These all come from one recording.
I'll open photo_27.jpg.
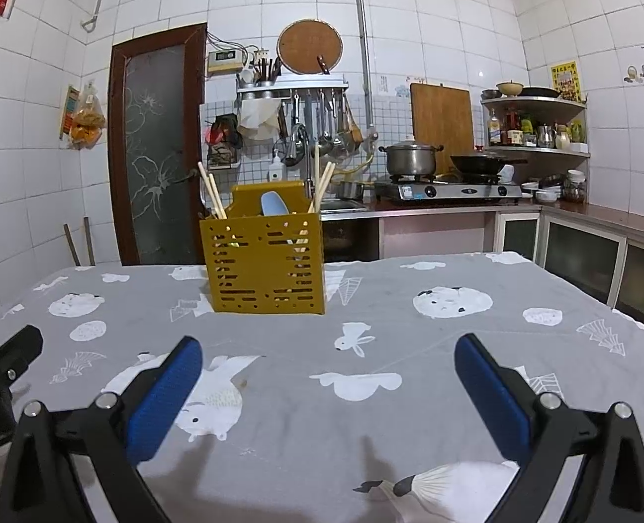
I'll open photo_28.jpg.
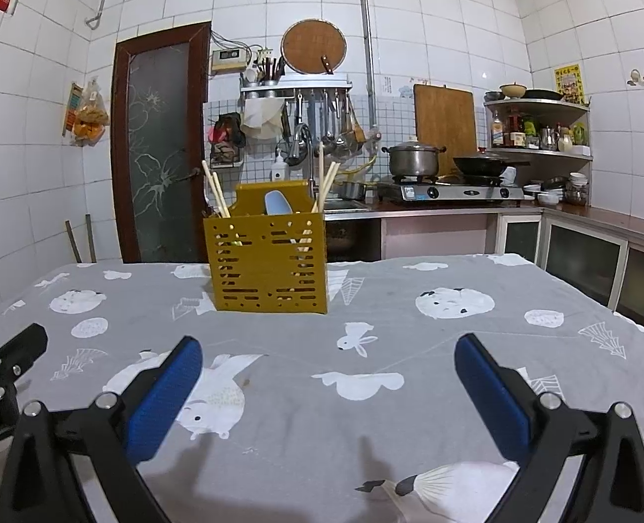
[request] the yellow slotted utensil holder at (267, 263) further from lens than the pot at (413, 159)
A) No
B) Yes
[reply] A) No
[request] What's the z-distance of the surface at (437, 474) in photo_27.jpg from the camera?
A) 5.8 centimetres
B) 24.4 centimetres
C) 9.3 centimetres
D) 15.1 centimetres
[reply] D) 15.1 centimetres
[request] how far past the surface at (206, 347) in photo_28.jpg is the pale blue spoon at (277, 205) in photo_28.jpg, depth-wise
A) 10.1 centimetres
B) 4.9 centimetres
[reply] A) 10.1 centimetres
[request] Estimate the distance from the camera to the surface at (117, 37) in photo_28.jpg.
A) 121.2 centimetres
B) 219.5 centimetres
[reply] A) 121.2 centimetres
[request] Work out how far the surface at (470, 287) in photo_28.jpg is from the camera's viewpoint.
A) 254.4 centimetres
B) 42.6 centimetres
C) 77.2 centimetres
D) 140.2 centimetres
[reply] B) 42.6 centimetres
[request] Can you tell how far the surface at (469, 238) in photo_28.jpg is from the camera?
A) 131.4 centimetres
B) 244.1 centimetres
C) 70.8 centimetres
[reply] A) 131.4 centimetres
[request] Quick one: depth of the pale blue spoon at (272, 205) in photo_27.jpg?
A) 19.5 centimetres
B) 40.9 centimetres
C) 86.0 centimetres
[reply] B) 40.9 centimetres
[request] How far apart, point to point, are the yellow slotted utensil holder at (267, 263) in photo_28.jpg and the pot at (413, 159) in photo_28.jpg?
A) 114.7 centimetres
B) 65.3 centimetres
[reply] A) 114.7 centimetres
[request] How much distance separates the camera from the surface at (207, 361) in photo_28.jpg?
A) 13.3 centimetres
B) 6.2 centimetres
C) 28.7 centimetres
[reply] C) 28.7 centimetres
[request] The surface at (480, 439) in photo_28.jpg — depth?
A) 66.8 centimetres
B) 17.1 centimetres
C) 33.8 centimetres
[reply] B) 17.1 centimetres
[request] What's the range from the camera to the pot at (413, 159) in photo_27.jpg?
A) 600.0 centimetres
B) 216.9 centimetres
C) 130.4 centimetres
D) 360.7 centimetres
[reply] C) 130.4 centimetres
